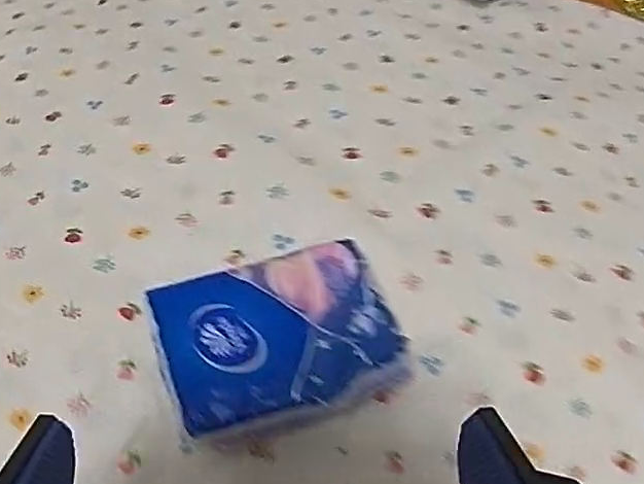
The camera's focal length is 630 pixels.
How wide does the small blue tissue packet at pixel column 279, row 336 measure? I'd say 7.3 centimeters.
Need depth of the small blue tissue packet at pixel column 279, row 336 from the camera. The camera is 18.9 centimeters from the small blue tissue packet at pixel column 279, row 336.
